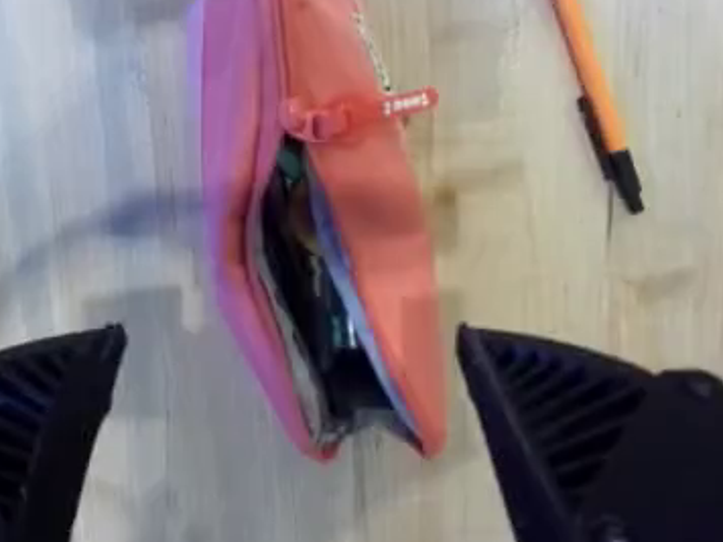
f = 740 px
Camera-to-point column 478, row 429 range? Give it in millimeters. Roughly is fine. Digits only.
399

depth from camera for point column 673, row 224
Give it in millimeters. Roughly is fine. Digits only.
399

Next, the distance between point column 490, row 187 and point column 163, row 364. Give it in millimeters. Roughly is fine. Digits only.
186

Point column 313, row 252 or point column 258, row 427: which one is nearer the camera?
point column 313, row 252

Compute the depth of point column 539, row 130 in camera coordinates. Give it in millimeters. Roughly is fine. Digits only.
379

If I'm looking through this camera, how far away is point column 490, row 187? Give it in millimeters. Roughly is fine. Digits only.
380

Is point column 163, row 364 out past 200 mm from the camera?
Yes.

